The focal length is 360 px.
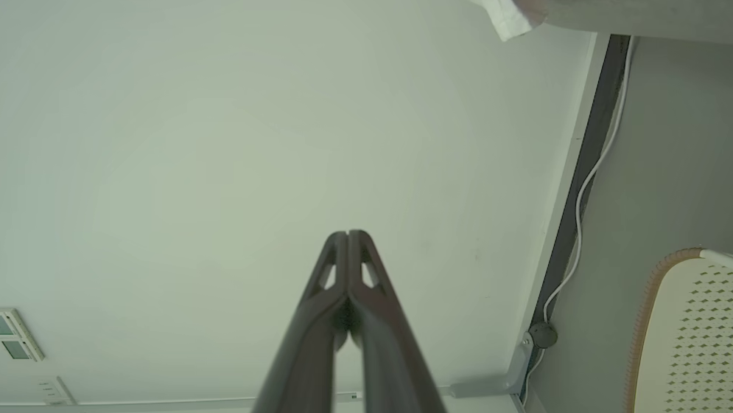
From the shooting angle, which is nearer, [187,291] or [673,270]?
[673,270]

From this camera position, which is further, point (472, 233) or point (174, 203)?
point (472, 233)

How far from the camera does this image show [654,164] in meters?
0.553

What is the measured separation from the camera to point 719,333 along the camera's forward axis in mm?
412

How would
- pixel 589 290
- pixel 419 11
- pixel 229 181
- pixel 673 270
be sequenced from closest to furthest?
1. pixel 673 270
2. pixel 419 11
3. pixel 229 181
4. pixel 589 290

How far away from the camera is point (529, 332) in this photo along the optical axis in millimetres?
833

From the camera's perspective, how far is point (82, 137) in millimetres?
557

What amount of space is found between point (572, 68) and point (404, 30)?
0.909 ft

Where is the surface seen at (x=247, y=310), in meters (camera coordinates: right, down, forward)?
(-0.252, 0.222, 0.754)

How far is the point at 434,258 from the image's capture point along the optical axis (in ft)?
2.444

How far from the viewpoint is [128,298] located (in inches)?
28.02

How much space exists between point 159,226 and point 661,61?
2.746 ft

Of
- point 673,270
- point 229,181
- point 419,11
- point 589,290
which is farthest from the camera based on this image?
point 589,290

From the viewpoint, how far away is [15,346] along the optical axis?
74.3cm

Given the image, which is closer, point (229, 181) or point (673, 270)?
point (673, 270)

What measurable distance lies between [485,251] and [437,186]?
0.596 feet

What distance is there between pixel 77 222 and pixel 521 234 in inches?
33.17

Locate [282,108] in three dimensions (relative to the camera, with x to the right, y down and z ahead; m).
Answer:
(-0.133, -0.157, 0.576)

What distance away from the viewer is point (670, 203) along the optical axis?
529 mm

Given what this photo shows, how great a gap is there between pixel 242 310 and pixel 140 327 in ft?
0.764

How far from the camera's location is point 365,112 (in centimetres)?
59.7

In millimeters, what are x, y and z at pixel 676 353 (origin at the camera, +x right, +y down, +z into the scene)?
(342, 162, 414)

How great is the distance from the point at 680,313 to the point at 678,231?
0.524 feet
